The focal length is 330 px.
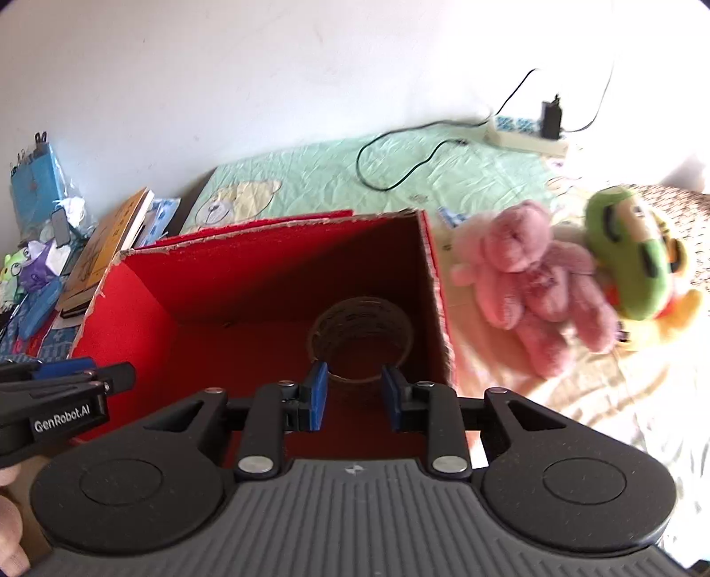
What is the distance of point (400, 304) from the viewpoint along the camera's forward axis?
1.034 feet

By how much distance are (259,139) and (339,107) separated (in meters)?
0.176

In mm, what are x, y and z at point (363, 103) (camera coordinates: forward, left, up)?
(568, -14, 355)

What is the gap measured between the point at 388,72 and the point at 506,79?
24.0 cm

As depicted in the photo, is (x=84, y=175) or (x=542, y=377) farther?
(x=84, y=175)

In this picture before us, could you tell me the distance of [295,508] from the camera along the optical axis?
0.045 m

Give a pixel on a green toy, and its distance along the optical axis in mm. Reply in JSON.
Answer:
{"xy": [626, 257], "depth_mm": 211}

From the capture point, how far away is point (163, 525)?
0.035 meters

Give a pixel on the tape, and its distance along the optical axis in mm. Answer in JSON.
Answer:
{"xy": [362, 335], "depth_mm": 314}

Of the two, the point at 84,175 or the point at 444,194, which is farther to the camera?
the point at 84,175

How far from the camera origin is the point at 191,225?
0.506m

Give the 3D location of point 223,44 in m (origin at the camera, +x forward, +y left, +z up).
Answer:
(0.448, 0.242, 0.445)

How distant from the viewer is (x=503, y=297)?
0.266 meters

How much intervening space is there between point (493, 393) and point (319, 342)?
20.0 centimetres

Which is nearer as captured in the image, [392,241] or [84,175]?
[392,241]

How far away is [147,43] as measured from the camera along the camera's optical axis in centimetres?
40.7

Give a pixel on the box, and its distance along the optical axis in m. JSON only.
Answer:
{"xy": [133, 306], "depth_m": 0.286}

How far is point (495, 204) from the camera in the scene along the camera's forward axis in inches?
16.84

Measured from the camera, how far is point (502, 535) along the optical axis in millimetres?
36

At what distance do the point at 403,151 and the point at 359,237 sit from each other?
0.369 metres

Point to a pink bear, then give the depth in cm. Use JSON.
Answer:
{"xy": [533, 284], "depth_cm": 24.9}
